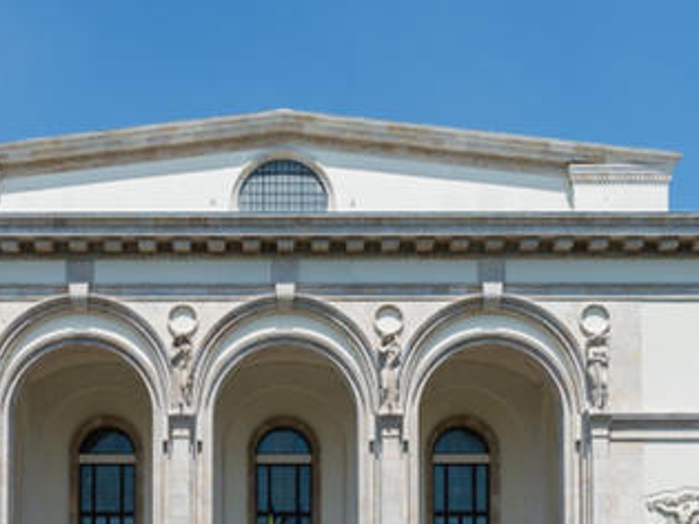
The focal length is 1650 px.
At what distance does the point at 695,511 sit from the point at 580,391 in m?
3.66

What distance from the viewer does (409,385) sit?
37.5 m

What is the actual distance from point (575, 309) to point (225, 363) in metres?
8.07

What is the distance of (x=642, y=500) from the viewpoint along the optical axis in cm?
3699

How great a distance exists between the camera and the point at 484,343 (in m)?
37.9

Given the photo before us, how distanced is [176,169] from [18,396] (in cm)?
684

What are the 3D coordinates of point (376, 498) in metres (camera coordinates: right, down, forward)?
(0.60, 5.33, 37.16)

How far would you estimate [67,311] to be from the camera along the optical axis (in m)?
37.6

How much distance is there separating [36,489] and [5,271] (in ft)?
20.9

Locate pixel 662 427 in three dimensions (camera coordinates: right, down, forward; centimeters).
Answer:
(703, 372, 3734)

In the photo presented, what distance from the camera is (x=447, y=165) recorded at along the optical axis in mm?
40807

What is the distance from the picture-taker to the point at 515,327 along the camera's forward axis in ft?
124

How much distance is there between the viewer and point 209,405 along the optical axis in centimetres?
3732

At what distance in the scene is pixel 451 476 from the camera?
42.0m

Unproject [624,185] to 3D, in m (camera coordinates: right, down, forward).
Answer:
(6.66, -1.85, 40.43)

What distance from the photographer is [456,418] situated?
138ft

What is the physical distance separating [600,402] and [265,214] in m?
8.66

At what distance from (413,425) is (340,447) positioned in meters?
4.51
